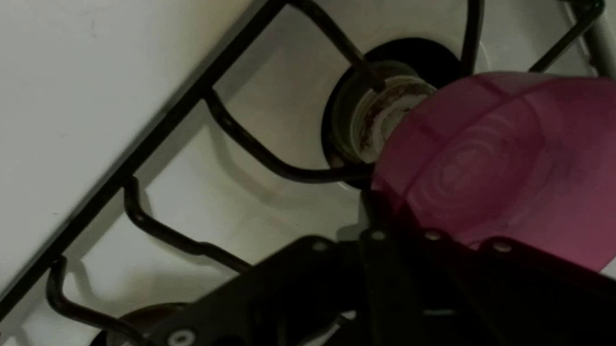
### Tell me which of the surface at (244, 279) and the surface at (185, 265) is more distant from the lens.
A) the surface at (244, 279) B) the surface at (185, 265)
B

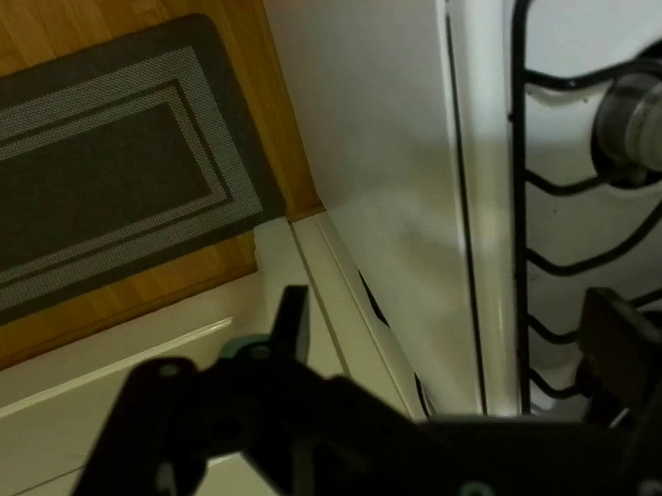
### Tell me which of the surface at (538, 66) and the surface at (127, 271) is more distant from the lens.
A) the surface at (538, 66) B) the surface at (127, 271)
B

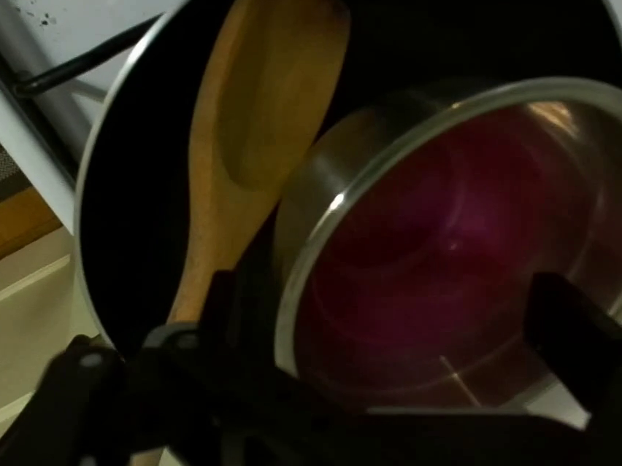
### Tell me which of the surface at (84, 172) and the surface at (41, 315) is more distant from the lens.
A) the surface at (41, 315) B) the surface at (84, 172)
A

